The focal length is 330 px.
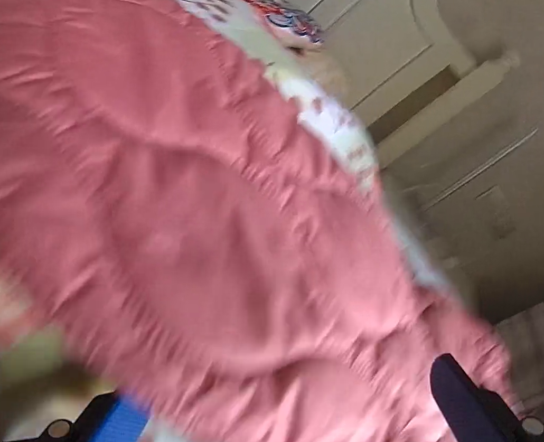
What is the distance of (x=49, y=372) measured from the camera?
8.9 cm

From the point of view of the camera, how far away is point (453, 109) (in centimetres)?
82.4

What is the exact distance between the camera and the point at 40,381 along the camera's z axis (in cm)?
8.5

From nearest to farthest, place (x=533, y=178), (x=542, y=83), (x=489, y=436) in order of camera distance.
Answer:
(x=489, y=436) → (x=542, y=83) → (x=533, y=178)

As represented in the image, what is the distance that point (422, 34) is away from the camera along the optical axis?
762 mm

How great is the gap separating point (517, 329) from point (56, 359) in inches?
38.60

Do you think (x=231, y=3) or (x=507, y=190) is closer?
(x=231, y=3)

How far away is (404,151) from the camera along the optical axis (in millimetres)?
946

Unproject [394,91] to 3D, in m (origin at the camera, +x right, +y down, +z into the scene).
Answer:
(0.355, -0.399, 0.876)

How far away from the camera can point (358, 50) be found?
2.864 feet

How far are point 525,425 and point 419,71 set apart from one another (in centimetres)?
98.3

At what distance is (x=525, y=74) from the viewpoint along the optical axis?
67.1 centimetres

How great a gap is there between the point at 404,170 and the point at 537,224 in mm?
497

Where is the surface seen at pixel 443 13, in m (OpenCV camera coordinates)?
(0.475, -0.635, 0.715)

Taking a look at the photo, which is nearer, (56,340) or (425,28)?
(56,340)

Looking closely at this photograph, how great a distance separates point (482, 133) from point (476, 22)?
35.2 centimetres

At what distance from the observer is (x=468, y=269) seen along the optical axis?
3.239 feet

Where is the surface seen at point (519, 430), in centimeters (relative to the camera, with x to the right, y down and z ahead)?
(6.1, 4.9, 5.0)

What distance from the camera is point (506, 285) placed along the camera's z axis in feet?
3.06

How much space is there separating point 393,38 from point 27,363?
1037mm

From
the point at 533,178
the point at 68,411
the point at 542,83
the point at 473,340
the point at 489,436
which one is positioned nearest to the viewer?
the point at 489,436

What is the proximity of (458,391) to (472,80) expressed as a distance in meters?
0.98
